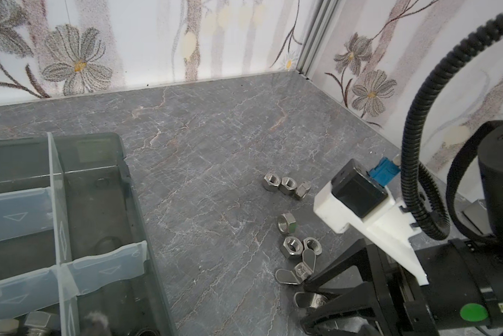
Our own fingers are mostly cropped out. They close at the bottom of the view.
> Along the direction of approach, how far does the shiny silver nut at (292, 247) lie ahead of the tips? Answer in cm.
17.8 cm
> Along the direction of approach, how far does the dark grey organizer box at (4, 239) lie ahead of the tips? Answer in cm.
11.7 cm
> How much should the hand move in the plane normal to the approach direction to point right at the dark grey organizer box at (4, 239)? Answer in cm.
left: 20.1 cm, down: 4.8 cm
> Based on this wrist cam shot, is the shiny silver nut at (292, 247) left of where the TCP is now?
no
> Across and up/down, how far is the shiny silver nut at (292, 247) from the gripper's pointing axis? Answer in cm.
right: 7.5 cm, down: 10.5 cm
